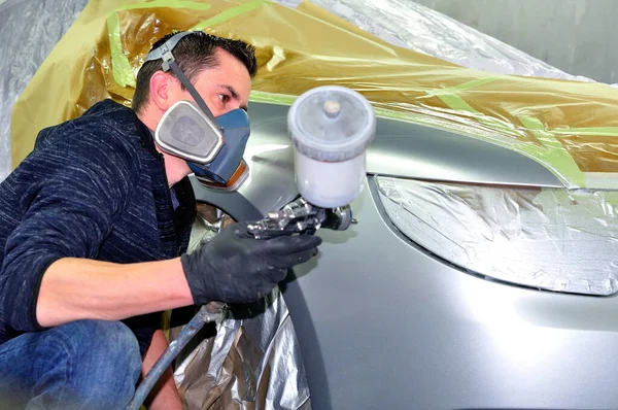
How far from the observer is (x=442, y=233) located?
56.9 inches

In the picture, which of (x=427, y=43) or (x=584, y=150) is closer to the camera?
(x=584, y=150)

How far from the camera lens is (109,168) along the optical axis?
54.2 inches

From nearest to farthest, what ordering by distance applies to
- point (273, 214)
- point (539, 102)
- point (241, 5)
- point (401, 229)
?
1. point (273, 214)
2. point (401, 229)
3. point (539, 102)
4. point (241, 5)

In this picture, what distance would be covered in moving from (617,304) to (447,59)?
56.2 inches

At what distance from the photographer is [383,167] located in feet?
4.93

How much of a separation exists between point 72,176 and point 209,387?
0.98 m

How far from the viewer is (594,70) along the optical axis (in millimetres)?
3664

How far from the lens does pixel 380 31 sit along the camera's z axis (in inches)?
100

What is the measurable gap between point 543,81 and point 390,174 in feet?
2.91

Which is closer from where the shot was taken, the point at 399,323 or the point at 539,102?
the point at 399,323

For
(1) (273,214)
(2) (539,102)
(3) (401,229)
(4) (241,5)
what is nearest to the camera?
(1) (273,214)

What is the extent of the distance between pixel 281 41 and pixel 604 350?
1.31m

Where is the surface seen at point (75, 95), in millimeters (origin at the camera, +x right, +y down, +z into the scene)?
(-689, -324, 2148)

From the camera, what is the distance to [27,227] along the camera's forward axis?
124 cm

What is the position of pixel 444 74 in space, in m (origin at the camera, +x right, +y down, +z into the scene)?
(0.38, -0.37, 2.05)

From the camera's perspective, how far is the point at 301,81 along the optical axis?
194 cm

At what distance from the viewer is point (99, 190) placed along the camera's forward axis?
1.33 metres

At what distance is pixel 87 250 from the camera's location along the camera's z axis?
1.29 metres

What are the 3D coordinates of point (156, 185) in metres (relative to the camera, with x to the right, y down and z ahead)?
(-0.32, -0.04, 1.51)

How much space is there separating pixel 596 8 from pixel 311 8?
182cm

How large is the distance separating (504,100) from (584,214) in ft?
1.68

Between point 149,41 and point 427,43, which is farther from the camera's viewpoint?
point 427,43
